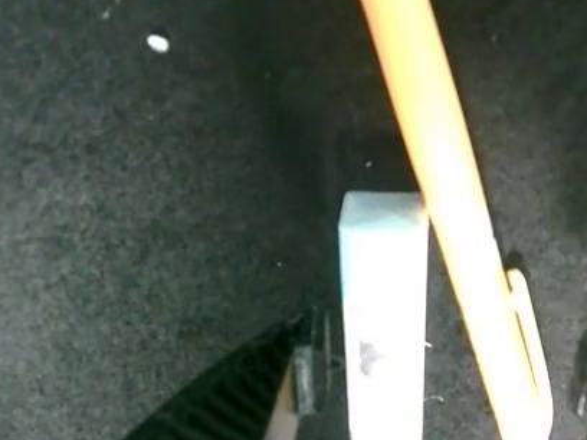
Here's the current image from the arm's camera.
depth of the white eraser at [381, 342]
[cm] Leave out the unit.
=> 15.3
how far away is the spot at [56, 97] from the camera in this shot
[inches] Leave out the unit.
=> 5.9
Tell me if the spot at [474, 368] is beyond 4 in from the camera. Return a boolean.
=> true
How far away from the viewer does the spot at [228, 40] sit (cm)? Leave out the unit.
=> 13.9
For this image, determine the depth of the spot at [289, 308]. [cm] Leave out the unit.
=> 16.7
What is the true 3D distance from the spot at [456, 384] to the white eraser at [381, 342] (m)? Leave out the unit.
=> 0.034
